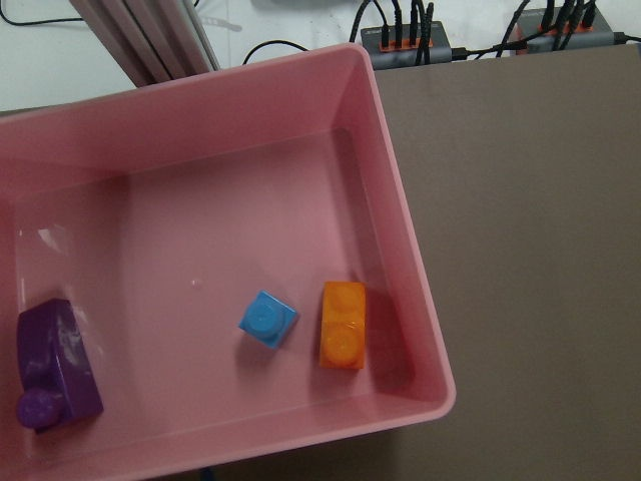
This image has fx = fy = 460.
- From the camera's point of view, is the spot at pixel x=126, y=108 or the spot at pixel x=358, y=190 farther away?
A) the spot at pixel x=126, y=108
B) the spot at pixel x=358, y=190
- B
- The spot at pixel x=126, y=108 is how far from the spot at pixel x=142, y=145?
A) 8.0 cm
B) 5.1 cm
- B
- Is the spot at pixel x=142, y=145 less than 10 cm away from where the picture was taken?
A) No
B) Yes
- A
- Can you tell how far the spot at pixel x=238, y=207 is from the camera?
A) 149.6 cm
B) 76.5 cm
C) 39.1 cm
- C
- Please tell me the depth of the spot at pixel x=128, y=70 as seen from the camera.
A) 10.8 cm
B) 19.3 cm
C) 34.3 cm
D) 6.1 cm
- C
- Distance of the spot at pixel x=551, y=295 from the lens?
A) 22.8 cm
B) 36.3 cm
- B
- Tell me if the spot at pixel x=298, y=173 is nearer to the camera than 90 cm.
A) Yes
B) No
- A
